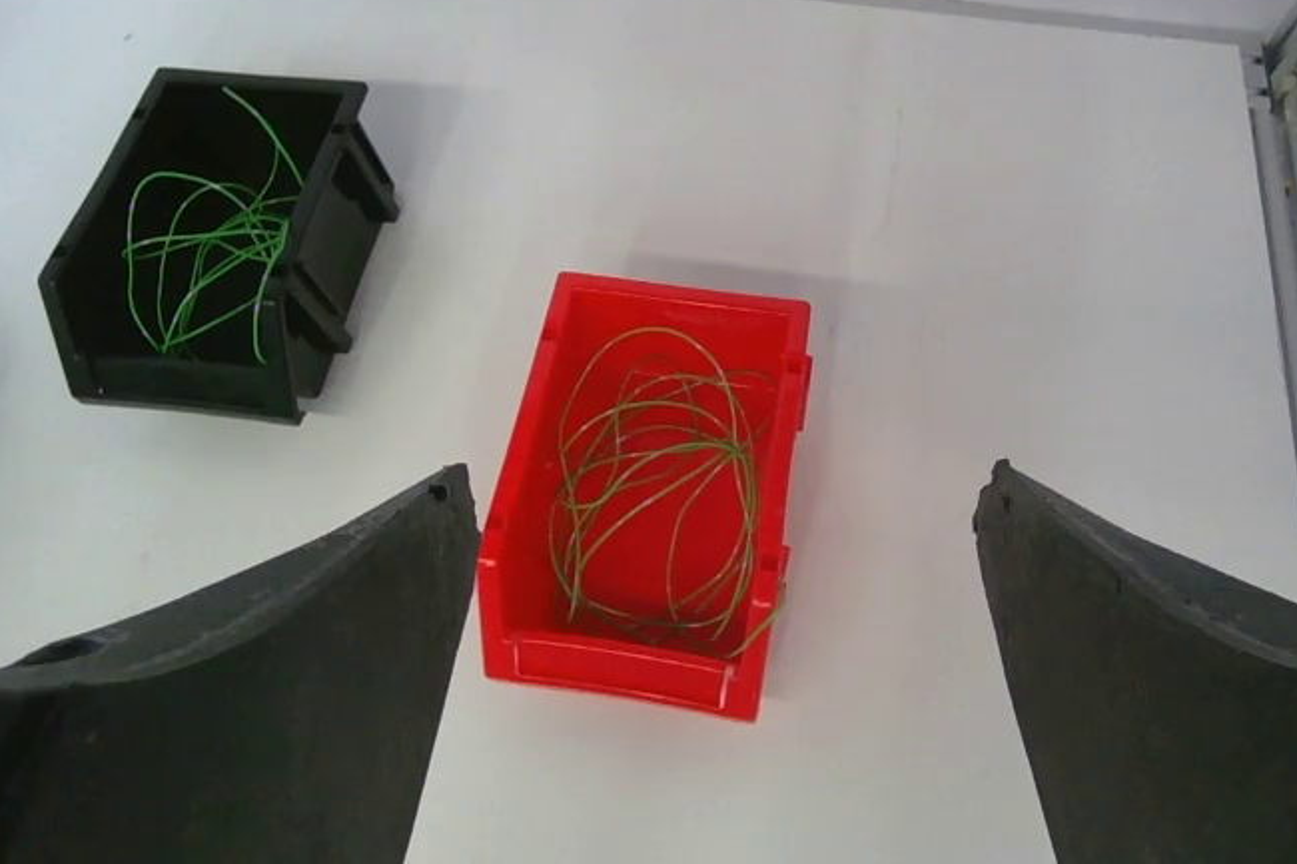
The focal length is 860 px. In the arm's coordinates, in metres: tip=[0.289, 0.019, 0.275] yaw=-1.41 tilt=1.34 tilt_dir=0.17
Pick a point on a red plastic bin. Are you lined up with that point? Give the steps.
Red plastic bin: pixel (551, 649)
Spot straight below the gripper: (748, 661)
Error right in the image ≈ -0.081 m
Error up in the image ≈ 0.006 m
Image right, in the arm's axes = (cos(yaw), sin(yaw)) = (cos(-1.41), sin(-1.41)) = (0.160, -0.987)
Image up, in the arm's axes = (-sin(yaw), cos(yaw)) = (0.987, 0.160)
Move = error right × image right + error up × image up = -0.081 × (0.160, -0.987) + 0.006 × (0.987, 0.160) = (-0.007, 0.081) m
New position = tip + move = (0.289, 0.019) + (-0.007, 0.081) = (0.282, 0.100) m
Length of the move = √((-0.007)² + 0.081²) = 0.081 m
Lined up (within 0.02 m)? 0.081 ≥ 0.02, so no
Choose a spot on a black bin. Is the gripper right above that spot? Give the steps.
Black bin: pixel (252, 366)
Spot straight below the gripper: (748, 661)
Error right in the image ≈ -0.239 m
Error up in the image ≈ 0.139 m
Image right, in the arm's axes = (cos(yaw), sin(yaw)) = (cos(-1.41), sin(-1.41)) = (0.160, -0.987)
Image up, in the arm's axes = (-sin(yaw), cos(yaw)) = (0.987, 0.160)
Move = error right × image right + error up × image up = -0.239 × (0.160, -0.987) + 0.139 × (0.987, 0.160) = (0.099, 0.258) m
New position = tip + move = (0.289, 0.019) + (0.099, 0.258) = (0.388, 0.277) m
Length of the move = √(0.099² + 0.258²) = 0.276 m
Lined up (within 0.02 m)? 0.276 ≥ 0.02, so no
